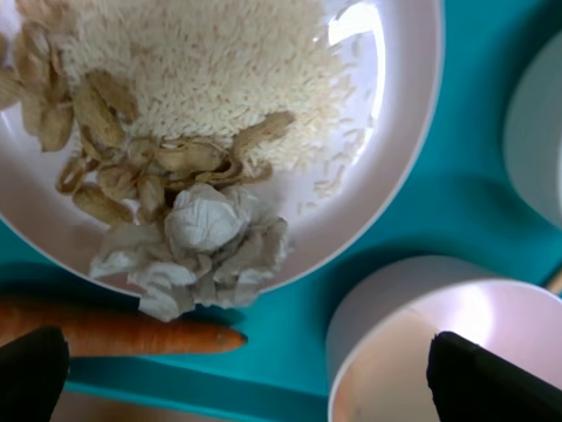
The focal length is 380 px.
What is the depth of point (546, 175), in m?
0.142
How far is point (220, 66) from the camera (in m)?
0.143
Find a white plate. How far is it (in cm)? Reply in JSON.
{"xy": [384, 29], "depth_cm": 15.0}
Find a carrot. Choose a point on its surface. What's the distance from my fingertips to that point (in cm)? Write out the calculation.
Where the fingertips would meet: pixel (245, 346), depth ≈ 9.5 cm
Carrot: pixel (105, 332), depth ≈ 17.3 cm
Ahead = object depth - fingertip depth = 17.3 - 9.5 = 7.8 cm
Right of the fingertips ≈ -6.5 cm
Down from the fingertips ≈ 2.1 cm
Straight-line distance = √(ahead² + right² + down²) = √(7.8² + (-6.5)² + 2.1²) = 10.4 cm
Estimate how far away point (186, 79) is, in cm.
14.1
